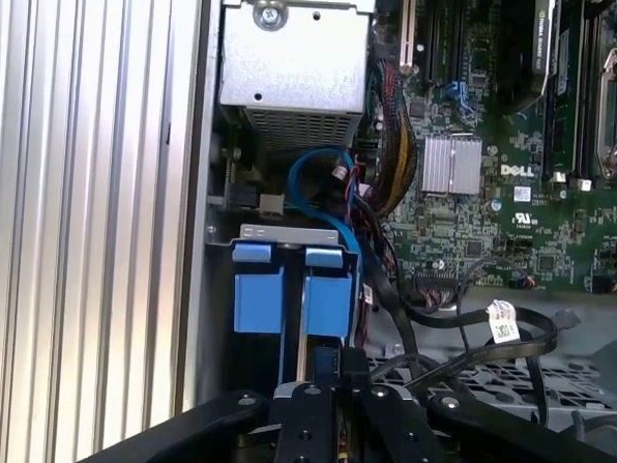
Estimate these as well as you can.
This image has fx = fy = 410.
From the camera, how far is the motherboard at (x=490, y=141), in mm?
320 millimetres
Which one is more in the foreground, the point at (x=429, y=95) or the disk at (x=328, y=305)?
the disk at (x=328, y=305)
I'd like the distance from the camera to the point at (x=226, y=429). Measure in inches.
3.8 inches
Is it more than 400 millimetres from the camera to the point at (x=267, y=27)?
no
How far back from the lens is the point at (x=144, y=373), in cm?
33.8 centimetres
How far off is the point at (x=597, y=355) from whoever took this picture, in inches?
11.3 inches
